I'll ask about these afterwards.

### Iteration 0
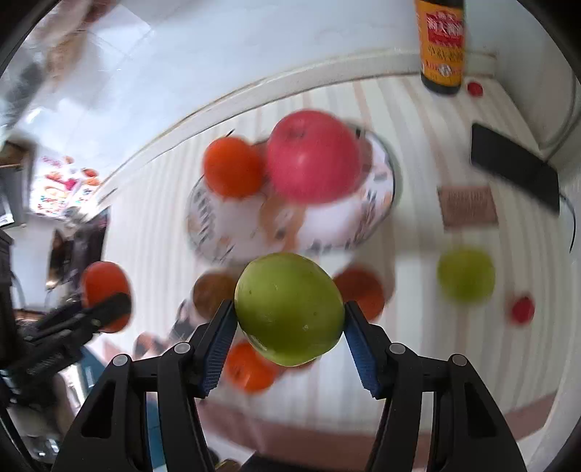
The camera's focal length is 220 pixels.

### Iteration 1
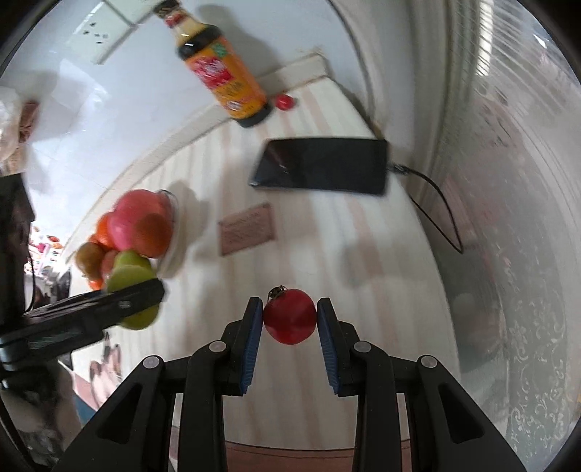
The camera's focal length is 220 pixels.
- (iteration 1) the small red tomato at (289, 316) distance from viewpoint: 117 mm.
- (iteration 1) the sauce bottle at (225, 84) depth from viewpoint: 228 mm.
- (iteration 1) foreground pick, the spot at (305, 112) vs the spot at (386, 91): The spot at (386, 91).
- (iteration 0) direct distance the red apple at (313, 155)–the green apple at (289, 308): 135 mm.
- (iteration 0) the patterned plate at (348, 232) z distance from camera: 220 mm.
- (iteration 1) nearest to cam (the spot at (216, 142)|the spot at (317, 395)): The spot at (317, 395).
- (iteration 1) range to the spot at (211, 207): 287 mm.
